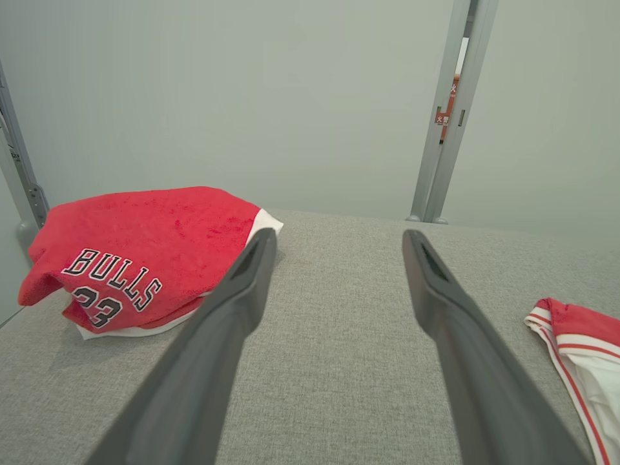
Say which is nearer to the lens: the spot at pixel (506, 108) or the spot at pixel (561, 218).
spot at pixel (506, 108)
Given the spot at pixel (57, 132) and the spot at pixel (91, 218), return the one closer to the camera.
spot at pixel (91, 218)
For my depth test, please say which of the spot at pixel (232, 53) and the spot at pixel (294, 181) is the farther object.
spot at pixel (294, 181)
